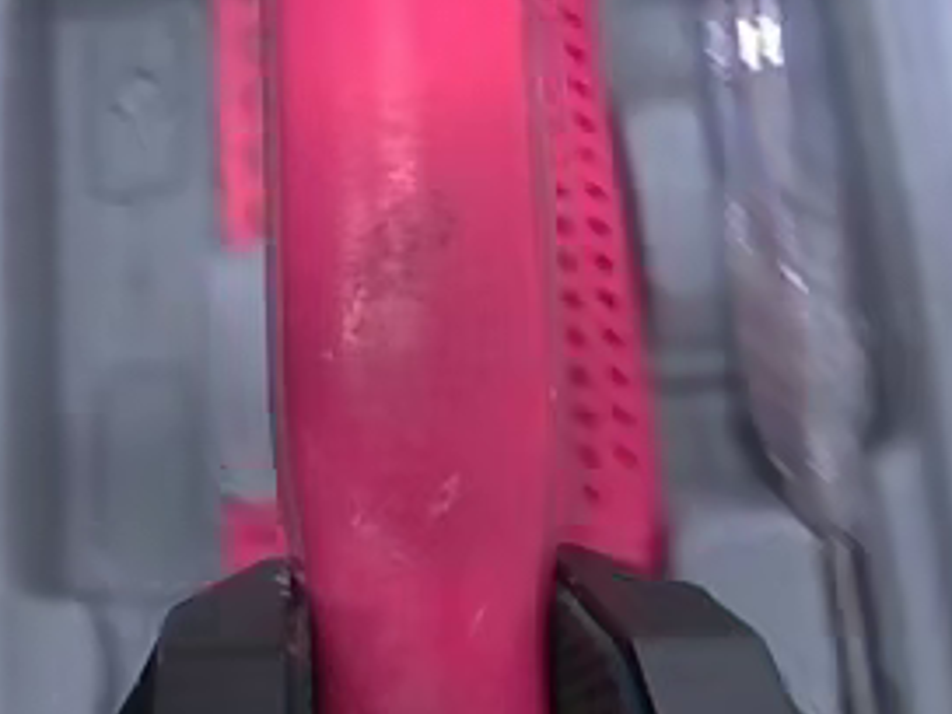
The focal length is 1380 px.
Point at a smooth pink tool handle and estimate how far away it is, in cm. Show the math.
Location: (411, 250)
Endpoints: (279, 321), (552, 309)
Size in pixels = √((552 − 279)² + (321 − 309)²) = 273 px
Actual size ≈ 1.9 cm
Depth = focal length × actual size ÷ size in pixels = 1380 × 1.9 ÷ 273 = 9.6 cm
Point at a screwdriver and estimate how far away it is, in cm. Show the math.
Location: (785, 208)
Endpoints: (731, 329), (860, 314)
Size in pixels = √((860 − 731)² + (329 − 314)²) = 130 px
Actual size ≈ 1.4 cm
Depth = focal length × actual size ÷ size in pixels = 1380 × 1.4 ÷ 130 = 14.9 cm
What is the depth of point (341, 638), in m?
0.09
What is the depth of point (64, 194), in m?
0.18
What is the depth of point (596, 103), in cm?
16.8
